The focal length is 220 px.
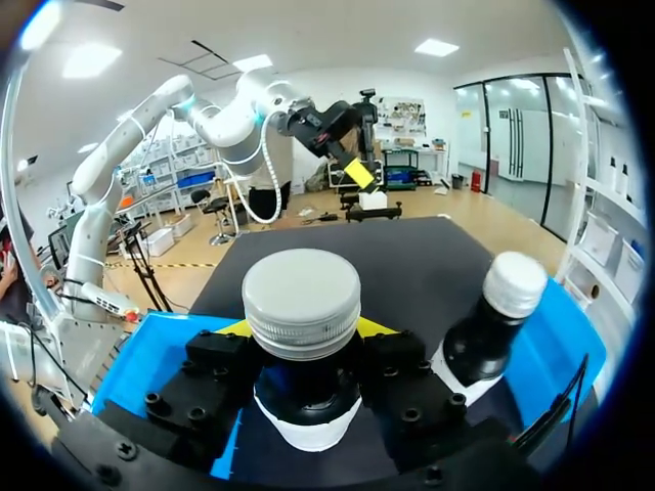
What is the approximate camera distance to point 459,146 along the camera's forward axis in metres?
3.818

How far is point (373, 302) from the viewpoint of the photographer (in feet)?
1.142

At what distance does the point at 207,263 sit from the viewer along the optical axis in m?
1.965

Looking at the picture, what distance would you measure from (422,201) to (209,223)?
10.803ft

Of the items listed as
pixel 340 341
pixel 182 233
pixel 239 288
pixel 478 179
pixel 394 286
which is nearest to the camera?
pixel 340 341

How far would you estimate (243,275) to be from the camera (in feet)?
1.475

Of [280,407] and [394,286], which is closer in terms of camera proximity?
[280,407]

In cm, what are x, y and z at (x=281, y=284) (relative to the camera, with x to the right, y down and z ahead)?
(-1.2, 1.7, 7.7)

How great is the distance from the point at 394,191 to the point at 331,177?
45.77 inches

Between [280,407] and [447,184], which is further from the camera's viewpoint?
[447,184]

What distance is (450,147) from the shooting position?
386.0cm

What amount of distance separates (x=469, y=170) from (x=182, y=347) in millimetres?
5164

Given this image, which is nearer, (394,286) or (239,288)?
(394,286)

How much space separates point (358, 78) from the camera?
3.327 metres

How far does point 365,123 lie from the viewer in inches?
82.22

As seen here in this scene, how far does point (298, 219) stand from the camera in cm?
280.3

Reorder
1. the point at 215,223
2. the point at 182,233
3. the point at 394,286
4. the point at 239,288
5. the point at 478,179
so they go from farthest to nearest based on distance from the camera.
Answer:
the point at 478,179
the point at 215,223
the point at 182,233
the point at 239,288
the point at 394,286

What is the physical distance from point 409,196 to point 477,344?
361.9cm

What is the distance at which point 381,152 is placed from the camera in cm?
339.8

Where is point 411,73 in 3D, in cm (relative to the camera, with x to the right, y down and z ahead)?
(200.6, -346.8, 317.5)

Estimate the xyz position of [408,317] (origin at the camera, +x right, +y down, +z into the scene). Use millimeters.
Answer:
(148, 124, 305)

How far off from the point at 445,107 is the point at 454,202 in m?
2.415

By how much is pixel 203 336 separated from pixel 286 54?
394.0 centimetres
